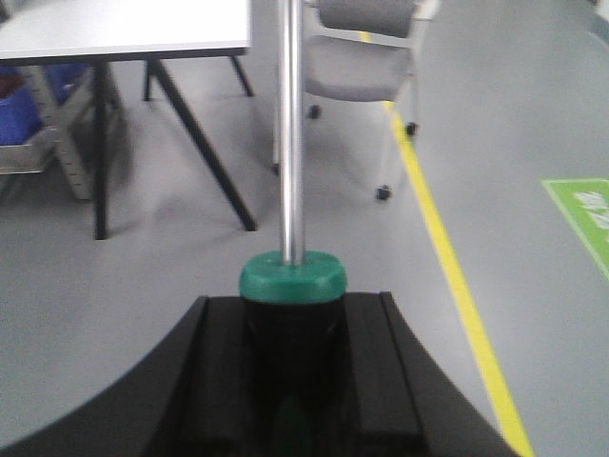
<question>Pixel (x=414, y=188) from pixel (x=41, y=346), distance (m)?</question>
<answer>roughly 1.38 m</answer>
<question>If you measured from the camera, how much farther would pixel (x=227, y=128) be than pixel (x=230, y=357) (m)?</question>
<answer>roughly 2.13 m</answer>
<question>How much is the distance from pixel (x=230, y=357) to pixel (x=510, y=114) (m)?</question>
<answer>roughly 2.43 m</answer>
